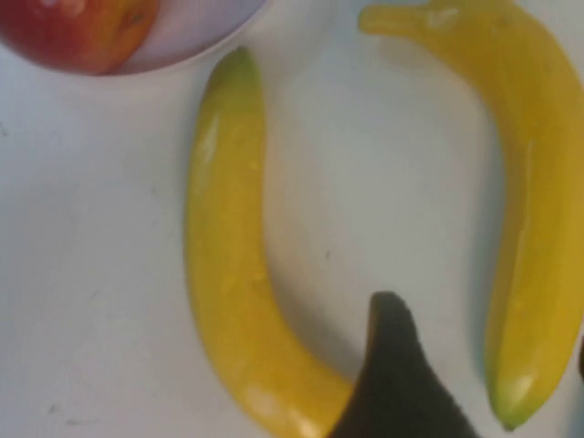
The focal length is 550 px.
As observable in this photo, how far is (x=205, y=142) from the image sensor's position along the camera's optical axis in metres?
0.248

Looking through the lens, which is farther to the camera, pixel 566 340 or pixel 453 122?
pixel 453 122

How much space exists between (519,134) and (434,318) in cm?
8.9

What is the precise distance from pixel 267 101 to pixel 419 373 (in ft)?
0.686

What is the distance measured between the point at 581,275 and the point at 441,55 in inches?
4.72

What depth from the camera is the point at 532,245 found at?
22.4cm

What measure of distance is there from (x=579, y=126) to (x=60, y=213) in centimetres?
23.5

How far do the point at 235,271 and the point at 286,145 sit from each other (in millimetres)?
72

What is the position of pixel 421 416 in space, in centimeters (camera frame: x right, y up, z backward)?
(1.7, -2.4, -7.0)

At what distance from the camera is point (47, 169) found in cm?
27.2

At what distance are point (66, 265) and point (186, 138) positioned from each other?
84 mm

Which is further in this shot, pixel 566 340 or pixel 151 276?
pixel 151 276

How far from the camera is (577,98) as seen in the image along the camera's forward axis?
230 millimetres

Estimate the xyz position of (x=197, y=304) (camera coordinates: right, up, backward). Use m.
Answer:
(-0.038, -0.035, -0.239)

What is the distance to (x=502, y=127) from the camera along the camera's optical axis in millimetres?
252

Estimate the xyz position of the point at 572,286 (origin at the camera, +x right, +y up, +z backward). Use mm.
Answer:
(113, -24, -217)

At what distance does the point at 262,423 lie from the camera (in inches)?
8.82

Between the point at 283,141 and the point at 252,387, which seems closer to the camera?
the point at 252,387

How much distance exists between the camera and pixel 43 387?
253 mm

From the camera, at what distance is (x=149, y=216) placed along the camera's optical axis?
10.43 inches

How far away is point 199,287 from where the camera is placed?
23.9 centimetres
